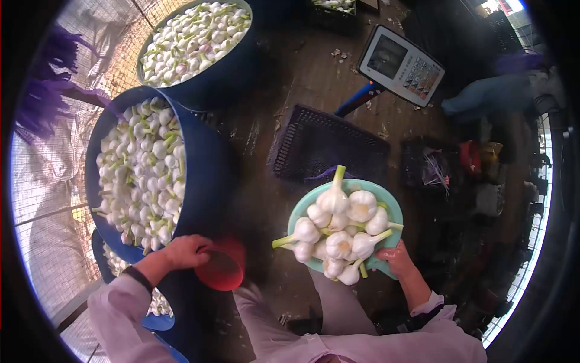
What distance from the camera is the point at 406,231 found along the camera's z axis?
102.2cm

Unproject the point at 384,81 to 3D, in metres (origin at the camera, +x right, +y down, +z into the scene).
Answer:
(0.237, -0.243, 0.397)

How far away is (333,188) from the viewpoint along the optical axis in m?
0.278

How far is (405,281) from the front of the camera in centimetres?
29.2

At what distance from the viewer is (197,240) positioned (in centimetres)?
35.8

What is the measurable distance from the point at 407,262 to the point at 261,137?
0.828m

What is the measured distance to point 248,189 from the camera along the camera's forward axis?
35.70 inches

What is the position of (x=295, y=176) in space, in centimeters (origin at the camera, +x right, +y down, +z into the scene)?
(0.7, 0.6, 83.2)

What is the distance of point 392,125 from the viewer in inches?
40.35

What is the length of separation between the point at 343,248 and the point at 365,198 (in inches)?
3.87

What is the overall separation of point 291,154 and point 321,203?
58.7 cm

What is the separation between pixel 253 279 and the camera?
2.790 ft

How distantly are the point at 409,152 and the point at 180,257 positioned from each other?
1.191 metres

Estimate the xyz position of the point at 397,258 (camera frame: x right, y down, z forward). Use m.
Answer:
(0.215, 0.173, 0.311)

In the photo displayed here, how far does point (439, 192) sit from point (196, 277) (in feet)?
4.822

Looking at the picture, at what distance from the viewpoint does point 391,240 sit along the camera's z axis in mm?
326

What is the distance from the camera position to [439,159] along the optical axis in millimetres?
922

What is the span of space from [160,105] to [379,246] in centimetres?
74.5
